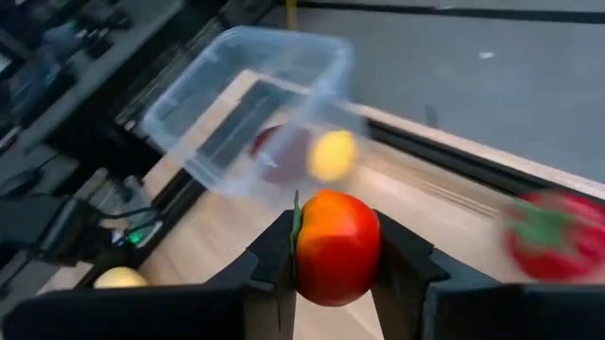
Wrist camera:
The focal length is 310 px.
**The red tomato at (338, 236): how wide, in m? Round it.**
0.02 metres

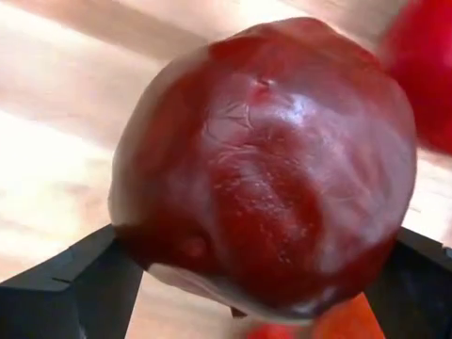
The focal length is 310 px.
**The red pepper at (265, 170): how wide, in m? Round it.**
0.07 metres

